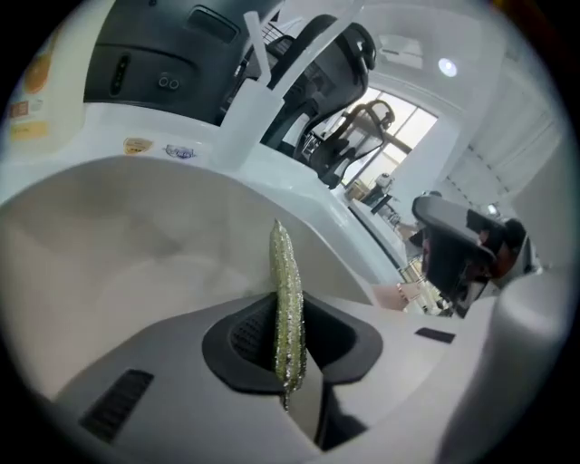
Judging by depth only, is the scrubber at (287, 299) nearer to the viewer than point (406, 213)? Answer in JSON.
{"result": true}
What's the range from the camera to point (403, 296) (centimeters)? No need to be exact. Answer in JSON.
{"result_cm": 13}
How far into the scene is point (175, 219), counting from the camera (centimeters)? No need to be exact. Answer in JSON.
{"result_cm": 13}
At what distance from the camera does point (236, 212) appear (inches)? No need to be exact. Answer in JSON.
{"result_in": 6}
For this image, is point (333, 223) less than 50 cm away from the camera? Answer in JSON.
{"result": true}
